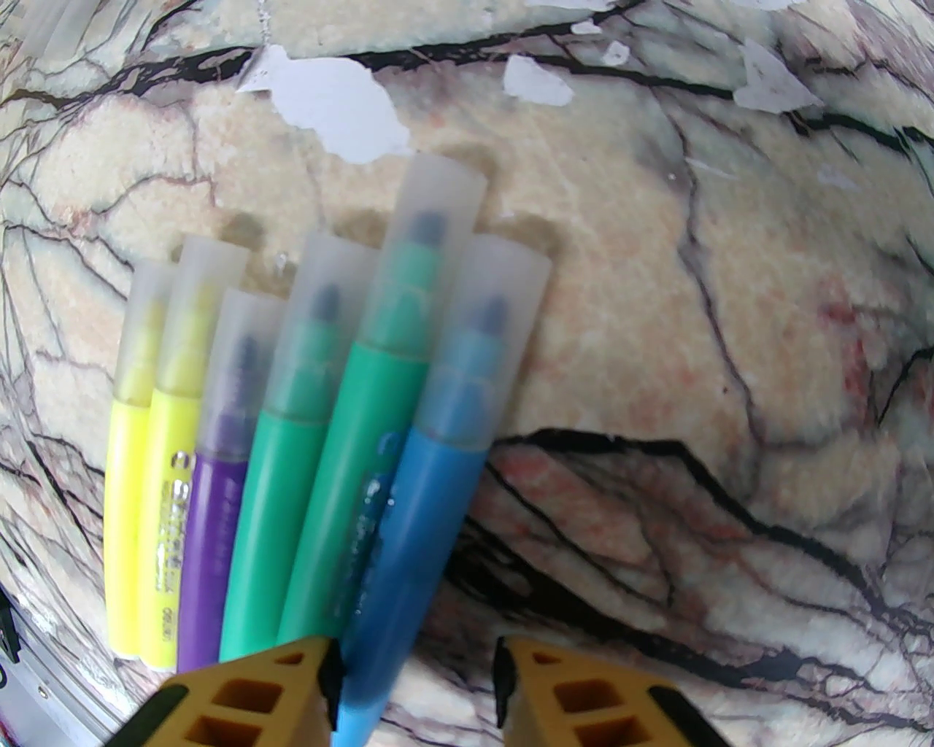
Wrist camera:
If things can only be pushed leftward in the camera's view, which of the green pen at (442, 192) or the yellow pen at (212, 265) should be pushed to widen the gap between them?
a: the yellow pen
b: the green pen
a
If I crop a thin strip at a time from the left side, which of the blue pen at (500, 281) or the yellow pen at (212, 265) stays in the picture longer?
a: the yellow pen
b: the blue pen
b
